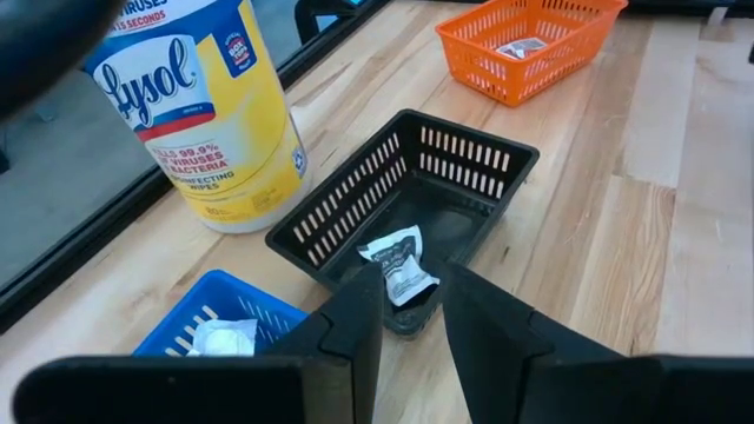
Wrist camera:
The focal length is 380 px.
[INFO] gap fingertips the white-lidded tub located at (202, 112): 19.3 cm.
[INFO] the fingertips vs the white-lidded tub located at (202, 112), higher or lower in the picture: Lower.
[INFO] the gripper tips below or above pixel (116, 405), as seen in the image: Above.
